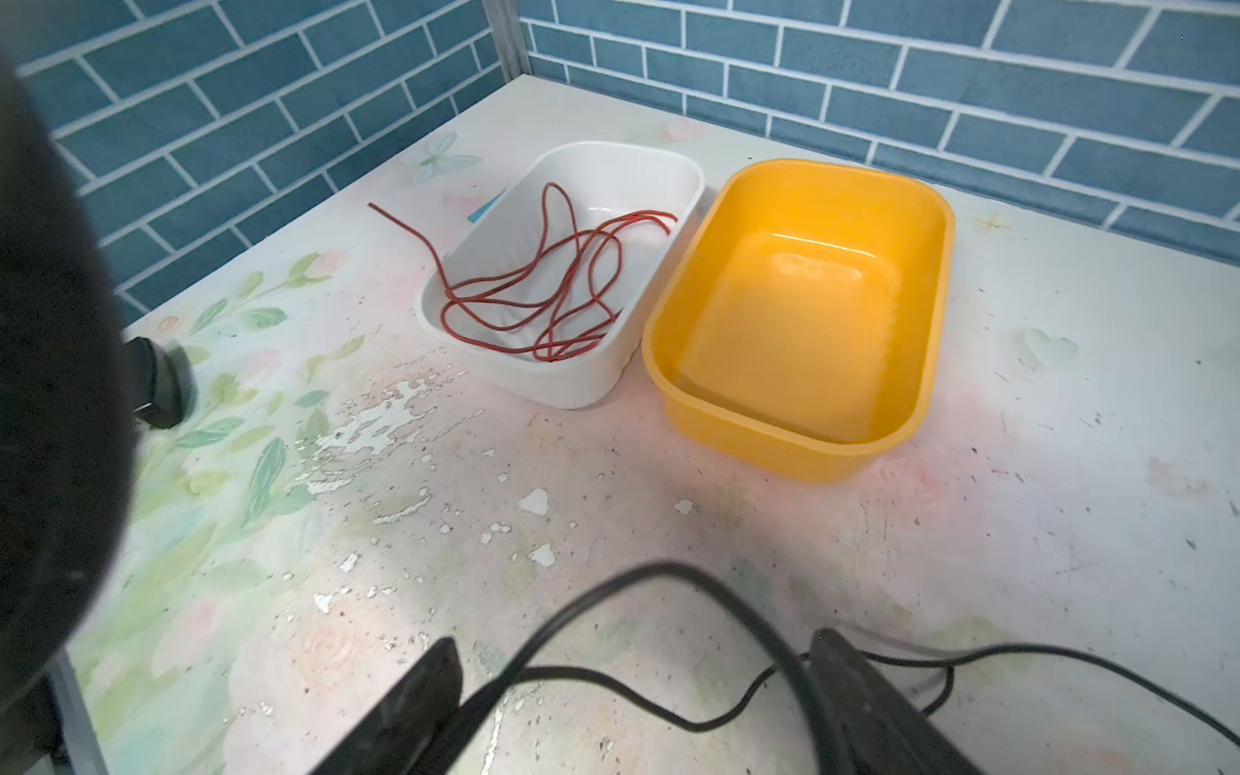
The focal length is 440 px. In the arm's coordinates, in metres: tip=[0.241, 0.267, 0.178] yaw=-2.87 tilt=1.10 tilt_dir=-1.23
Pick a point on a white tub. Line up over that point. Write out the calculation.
White tub: at (571, 375)
Going straight down, the gripper lands at: (667, 707)
Gap right in the image ≈ -0.049 m
Gap up in the image ≈ 0.165 m
Image right, in the arm's axes = (cos(yaw), sin(yaw)) = (cos(-2.87), sin(-2.87)) = (-0.963, -0.268)
Image up, in the arm's axes = (-sin(yaw), cos(yaw)) = (0.268, -0.963)
Move = gap right · image right + gap up · image up = -0.049 · (-0.963, -0.268) + 0.165 · (0.268, -0.963) = (0.091, -0.146) m
New position = tip + move = (0.241, 0.267) + (0.091, -0.146) = (0.332, 0.121) m
Length of the move = √(0.091² + (-0.146)²) = 0.172 m
Already lined up (within 0.02 m)? 0.172 ≥ 0.02, so no
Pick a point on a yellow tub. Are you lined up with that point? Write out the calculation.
Yellow tub: at (797, 301)
Going straight down, the gripper lands at: (667, 707)
Gap right in the image ≈ 0.124 m
Gap up in the image ≈ 0.262 m
Image right, in the arm's axes = (cos(yaw), sin(yaw)) = (cos(-2.87), sin(-2.87)) = (-0.963, -0.268)
Image up, in the arm's axes = (-sin(yaw), cos(yaw)) = (0.268, -0.963)
Move = gap right · image right + gap up · image up = 0.124 · (-0.963, -0.268) + 0.262 · (0.268, -0.963) = (-0.049, -0.286) m
New position = tip + move = (0.241, 0.267) + (-0.049, -0.286) = (0.192, -0.019) m
Length of the move = √((-0.049)² + (-0.286)²) = 0.290 m
Lined up (within 0.02 m)? 0.290 ≥ 0.02, so no
